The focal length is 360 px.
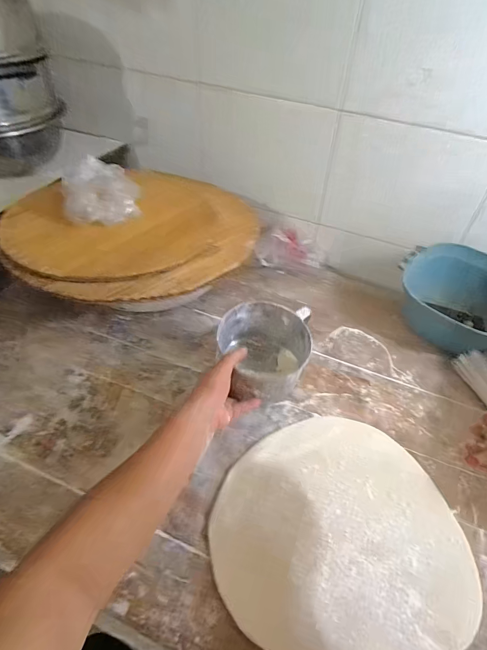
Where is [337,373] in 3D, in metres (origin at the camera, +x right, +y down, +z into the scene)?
(0.173, 0.090, 0.637)

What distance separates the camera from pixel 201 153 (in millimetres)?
912

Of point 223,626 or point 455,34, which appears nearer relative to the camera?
point 223,626

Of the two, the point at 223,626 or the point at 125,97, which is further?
the point at 125,97

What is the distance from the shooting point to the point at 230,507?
45.6 cm

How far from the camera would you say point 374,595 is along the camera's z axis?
395mm

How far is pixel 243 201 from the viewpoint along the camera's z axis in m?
0.79

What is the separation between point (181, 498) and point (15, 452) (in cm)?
25.0

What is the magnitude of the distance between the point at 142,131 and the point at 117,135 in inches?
2.55

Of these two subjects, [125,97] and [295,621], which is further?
[125,97]

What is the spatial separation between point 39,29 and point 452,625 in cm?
117.8

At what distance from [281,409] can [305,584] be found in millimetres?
244

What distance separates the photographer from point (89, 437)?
53.6cm

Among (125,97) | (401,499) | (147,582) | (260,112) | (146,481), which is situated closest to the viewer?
(146,481)

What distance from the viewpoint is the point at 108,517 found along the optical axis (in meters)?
0.33

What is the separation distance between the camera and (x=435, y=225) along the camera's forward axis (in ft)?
2.67

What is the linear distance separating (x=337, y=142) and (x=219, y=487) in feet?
2.41

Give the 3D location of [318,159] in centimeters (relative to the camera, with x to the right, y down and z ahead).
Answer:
(17.3, -37.4, 83.5)

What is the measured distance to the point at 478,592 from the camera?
397 mm

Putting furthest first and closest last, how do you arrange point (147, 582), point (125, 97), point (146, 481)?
point (125, 97)
point (147, 582)
point (146, 481)

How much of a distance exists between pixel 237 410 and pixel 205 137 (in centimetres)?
67.9

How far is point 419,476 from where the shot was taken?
49.7 cm

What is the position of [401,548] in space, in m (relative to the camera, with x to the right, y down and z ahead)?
(0.202, 0.286, 0.427)
